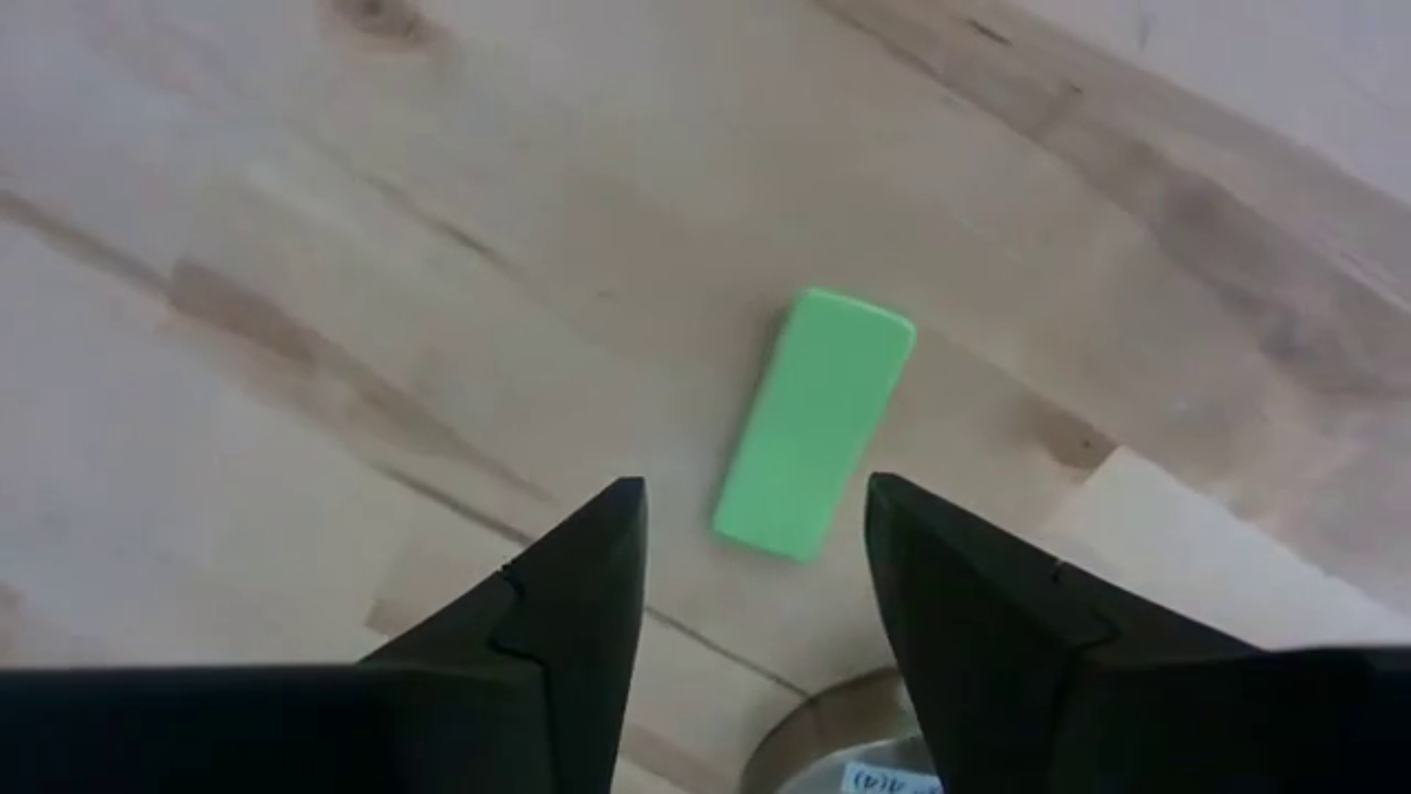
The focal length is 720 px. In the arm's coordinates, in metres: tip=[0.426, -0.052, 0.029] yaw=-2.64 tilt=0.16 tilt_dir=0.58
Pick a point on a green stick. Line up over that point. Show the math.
Green stick: at (814, 424)
Spot straight below the gripper: (783, 442)
Offset right in the picture ≈ 0.006 m
Offset up in the picture ≈ 0.004 m
Picture right, in the arm's axes = (cos(yaw), sin(yaw)) = (cos(-2.64), sin(-2.64)) = (-0.877, -0.481)
Picture up, in the arm's axes = (-sin(yaw), cos(yaw)) = (0.481, -0.877)
Move = offset right × picture right + offset up × picture up = 0.006 × (-0.877, -0.481) + 0.004 × (0.481, -0.877) = (-0.003, -0.006) m
Target = tip + move = (0.426, -0.052) + (-0.003, -0.006) = (0.423, -0.058) m
Length of the move = √((-0.003)² + (-0.006)²) = 0.007 m
Lined up before the move (within 0.02 m)? 0.007 < 0.02, so yes
